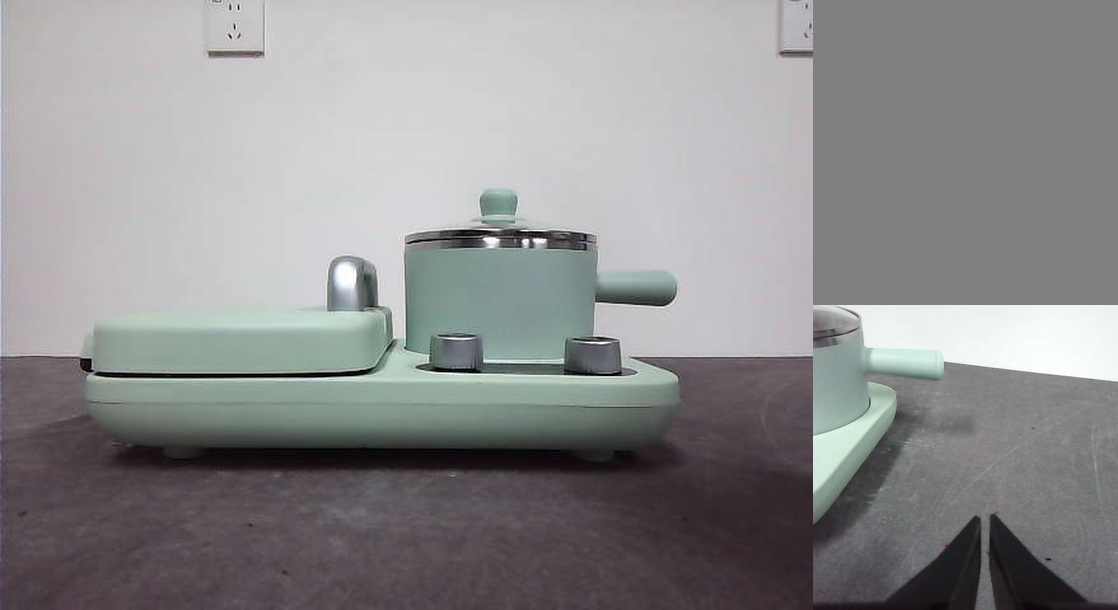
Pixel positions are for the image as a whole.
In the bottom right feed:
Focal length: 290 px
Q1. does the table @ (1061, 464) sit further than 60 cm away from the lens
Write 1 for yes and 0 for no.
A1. 0

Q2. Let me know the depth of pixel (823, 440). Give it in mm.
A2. Its depth is about 277 mm.

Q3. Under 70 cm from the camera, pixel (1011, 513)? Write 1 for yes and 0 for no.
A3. 1

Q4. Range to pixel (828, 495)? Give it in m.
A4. 0.239 m from the camera.

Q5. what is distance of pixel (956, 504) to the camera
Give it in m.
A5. Roughly 0.296 m from the viewpoint.

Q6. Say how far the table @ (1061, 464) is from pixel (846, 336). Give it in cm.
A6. 28.0 cm

